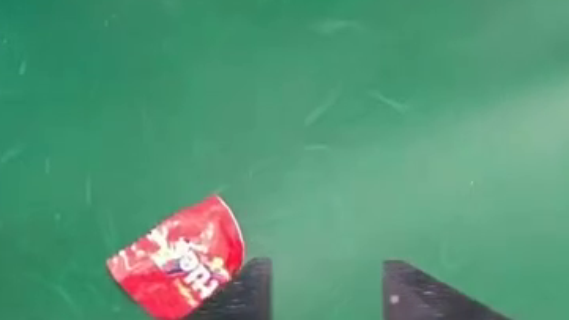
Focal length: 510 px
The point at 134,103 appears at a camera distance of 0.30 m.
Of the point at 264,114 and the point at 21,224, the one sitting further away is the point at 264,114.
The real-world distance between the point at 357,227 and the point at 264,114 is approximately 0.10 m.
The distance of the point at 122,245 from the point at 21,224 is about 0.05 m.
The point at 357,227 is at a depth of 0.34 m.
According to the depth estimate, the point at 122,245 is 0.28 m from the camera.
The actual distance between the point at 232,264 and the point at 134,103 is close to 0.11 m.
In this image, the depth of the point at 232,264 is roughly 0.30 m.
